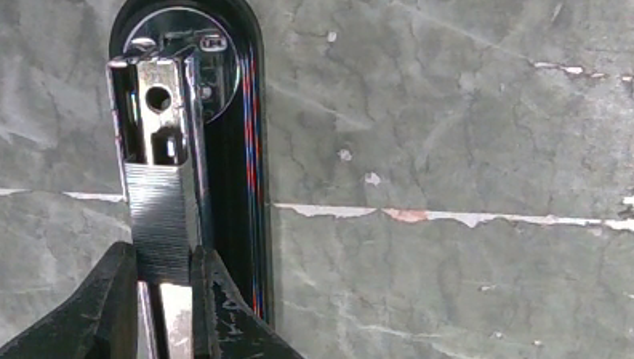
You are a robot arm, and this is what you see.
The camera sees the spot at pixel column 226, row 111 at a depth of 16.1 centimetres.
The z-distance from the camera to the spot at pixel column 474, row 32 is 16.3 centimetres.
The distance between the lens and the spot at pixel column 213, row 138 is 16.2 centimetres.
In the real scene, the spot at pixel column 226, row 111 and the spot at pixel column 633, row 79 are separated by 8.9 centimetres, point to point.
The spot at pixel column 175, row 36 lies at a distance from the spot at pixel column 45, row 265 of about 8.1 centimetres.
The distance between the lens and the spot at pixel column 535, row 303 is 18.3 centimetres.
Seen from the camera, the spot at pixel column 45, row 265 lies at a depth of 19.1 centimetres.
